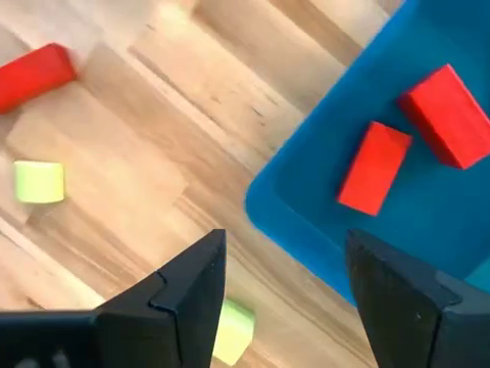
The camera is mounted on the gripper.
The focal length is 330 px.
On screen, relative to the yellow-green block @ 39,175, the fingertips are lower.
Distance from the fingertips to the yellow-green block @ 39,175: 0.228m.
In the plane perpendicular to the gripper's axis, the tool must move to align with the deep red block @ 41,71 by 0.168m to the left and 0.050m up.
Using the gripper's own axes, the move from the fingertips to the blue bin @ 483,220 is 0.158m to the right, 0.055m down and 0.125m forward.
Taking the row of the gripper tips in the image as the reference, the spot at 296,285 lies below it.
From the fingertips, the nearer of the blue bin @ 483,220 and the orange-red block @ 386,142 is the orange-red block.
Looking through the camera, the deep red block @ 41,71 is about 0.238m away.
